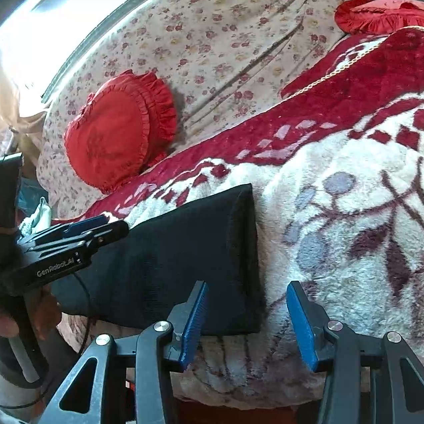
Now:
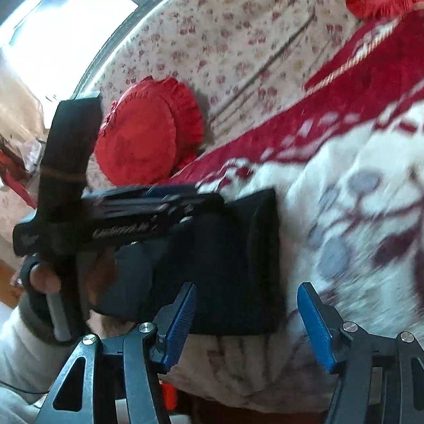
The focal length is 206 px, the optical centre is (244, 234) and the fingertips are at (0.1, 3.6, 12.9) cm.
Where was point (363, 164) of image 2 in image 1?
[339, 167]
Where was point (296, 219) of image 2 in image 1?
[273, 215]
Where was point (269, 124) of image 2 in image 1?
[245, 126]
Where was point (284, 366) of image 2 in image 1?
[265, 359]
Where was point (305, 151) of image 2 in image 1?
[281, 153]
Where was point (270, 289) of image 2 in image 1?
[250, 283]
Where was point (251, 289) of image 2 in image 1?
[232, 282]
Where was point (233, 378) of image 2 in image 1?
[213, 375]
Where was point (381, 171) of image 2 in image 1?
[355, 174]
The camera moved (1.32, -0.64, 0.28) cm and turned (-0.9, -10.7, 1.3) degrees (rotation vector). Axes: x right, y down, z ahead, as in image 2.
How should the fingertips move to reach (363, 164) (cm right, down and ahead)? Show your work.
Same point in image 1: (339, 167)
Lens distortion: too large to triangulate
Depth by eye ~ 13.1 cm
Right of the camera ~ 9.1 cm
Down from the camera ~ -5.3 cm
Offset = (right, down, depth) - fingertips = (9.1, -5.3, 13.1) - (0.1, 3.6, 12.9) = (9.0, -8.9, 0.2) cm
Is that point where the fingertips would close? no
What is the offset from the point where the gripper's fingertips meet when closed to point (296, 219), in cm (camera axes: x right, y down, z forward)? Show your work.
Same point in image 1: (273, 215)
Lens distortion: too large to triangulate
Depth by eye ~ 16.3 cm
Right of the camera ~ 4.3 cm
Down from the camera ~ -1.2 cm
Offset = (right, down, depth) - fingertips = (4.3, -1.2, 16.3) - (0.1, 3.6, 12.9) = (4.2, -4.8, 3.4) cm
Is that point where the fingertips would close? no
